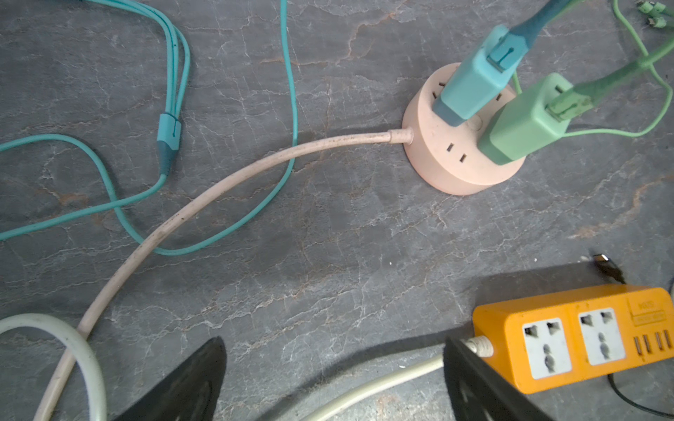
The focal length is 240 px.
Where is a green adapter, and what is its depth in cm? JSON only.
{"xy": [523, 127], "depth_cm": 15.1}
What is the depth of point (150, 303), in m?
0.158
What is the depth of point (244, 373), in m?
0.160
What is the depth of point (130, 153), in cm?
17.2
